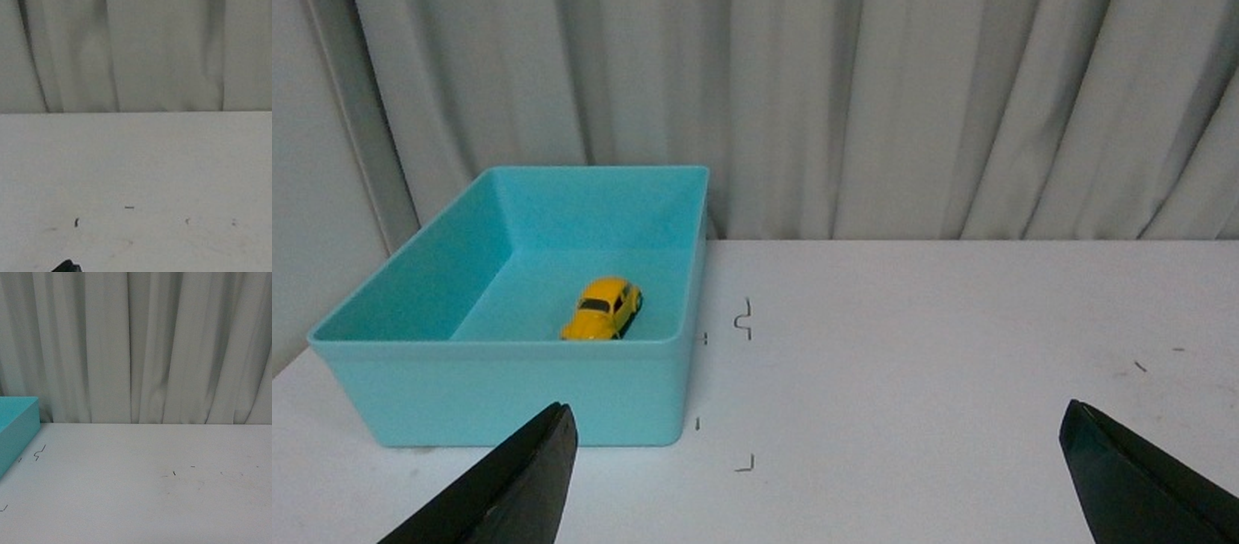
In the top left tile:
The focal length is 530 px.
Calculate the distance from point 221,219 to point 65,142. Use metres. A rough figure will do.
About 0.25m, straight-line.
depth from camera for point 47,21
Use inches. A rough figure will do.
Estimated at 25in.
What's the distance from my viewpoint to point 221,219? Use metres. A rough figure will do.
Point 221,219 sits about 0.51m away.
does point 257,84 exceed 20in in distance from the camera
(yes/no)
Yes
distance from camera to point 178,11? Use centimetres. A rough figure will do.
It's roughly 60cm from the lens.
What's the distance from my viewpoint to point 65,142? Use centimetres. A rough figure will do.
Point 65,142 sits about 69cm away.
